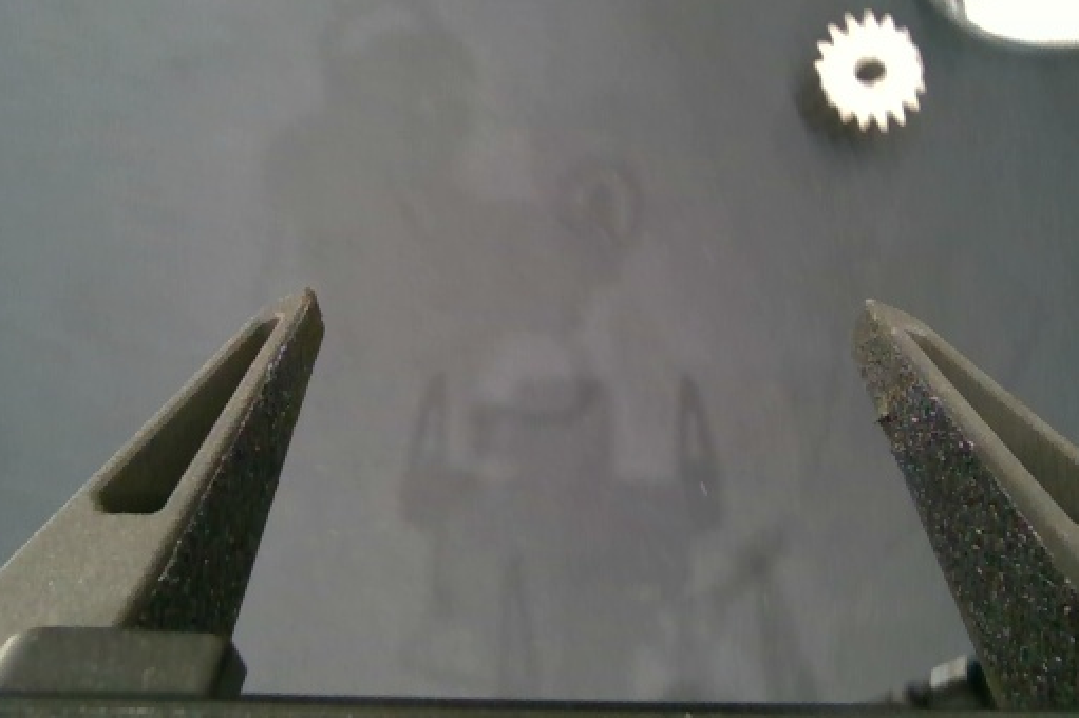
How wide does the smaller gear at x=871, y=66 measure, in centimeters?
4.3 centimeters.

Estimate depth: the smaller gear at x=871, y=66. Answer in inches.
11.0 inches.

